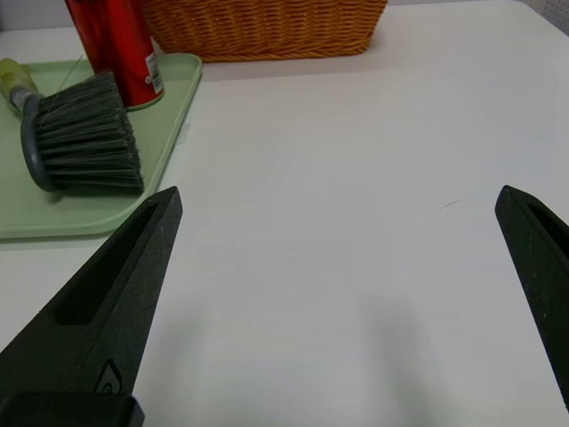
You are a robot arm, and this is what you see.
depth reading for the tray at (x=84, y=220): 0.268 m
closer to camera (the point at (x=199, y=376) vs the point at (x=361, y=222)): the point at (x=199, y=376)
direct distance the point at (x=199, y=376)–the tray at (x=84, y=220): 0.140 m
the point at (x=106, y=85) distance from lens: 0.295 m
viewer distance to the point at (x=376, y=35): 0.498 m
